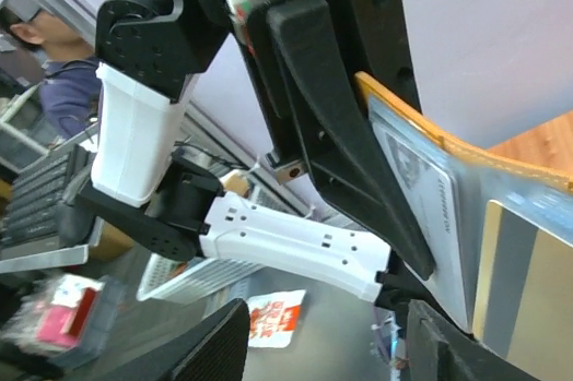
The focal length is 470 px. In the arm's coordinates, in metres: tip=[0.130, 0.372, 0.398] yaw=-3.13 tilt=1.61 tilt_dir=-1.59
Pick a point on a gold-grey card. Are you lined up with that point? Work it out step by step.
Gold-grey card: pixel (562, 311)
Where the gripper would land if lowered vertically: below the image
Gap right in the image: about 0.062 m
Gap up in the image: about -0.008 m (measured parallel to the ground, though from here the point appears above the landing spot)
Image right, in the arm's axes = (cos(yaw), sin(yaw)) = (cos(-3.13), sin(-3.13)) = (-1.000, -0.012)
Image up, in the arm's axes = (-sin(yaw), cos(yaw)) = (0.012, -1.000)
Move = gap right * image right + gap up * image up = 0.062 * (-1.000, -0.012) + (-0.008) * (0.012, -1.000) = (-0.062, 0.007) m
Goal = tip + move = (0.130, 0.372) + (-0.062, 0.007) = (0.068, 0.379) m
Distance to move = sqrt((-0.062)^2 + 0.007^2) = 0.062 m
Lined up (within 0.02 m)? 0.062 >= 0.02, so no
